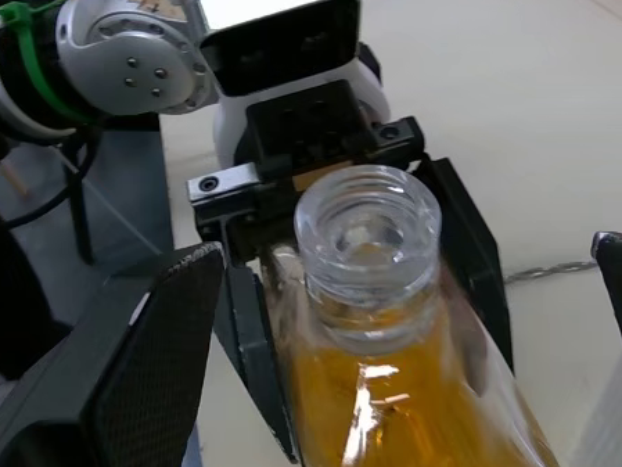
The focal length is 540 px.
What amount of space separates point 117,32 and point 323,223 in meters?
0.17

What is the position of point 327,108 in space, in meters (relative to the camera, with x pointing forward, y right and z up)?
(0.169, 0.005, 0.039)

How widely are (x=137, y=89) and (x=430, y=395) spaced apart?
0.650 ft

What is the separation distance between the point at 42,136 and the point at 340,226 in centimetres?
23.6

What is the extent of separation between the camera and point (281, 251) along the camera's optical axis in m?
0.17

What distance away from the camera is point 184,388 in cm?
8.3

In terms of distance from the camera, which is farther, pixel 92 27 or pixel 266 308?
pixel 92 27

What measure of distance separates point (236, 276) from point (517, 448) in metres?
0.08

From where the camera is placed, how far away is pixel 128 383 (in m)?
0.07

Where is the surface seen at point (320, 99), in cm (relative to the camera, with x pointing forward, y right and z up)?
(17.0, 0.3, 4.2)

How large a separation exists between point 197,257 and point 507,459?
0.08 metres

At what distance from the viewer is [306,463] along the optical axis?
0.12 metres

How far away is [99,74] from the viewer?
24.5 centimetres

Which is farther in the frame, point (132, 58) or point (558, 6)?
point (558, 6)

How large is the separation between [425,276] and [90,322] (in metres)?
0.06

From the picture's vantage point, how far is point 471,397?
0.382 ft

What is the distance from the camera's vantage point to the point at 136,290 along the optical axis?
2.86 inches

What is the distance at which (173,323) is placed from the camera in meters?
0.08

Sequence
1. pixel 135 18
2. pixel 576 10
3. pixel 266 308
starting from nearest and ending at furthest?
pixel 266 308, pixel 135 18, pixel 576 10

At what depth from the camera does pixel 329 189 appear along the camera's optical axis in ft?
0.35

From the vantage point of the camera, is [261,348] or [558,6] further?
[558,6]

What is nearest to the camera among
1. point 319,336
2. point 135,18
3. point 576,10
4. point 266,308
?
point 319,336

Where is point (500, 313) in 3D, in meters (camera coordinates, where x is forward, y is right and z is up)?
(0.147, 0.052, -0.022)
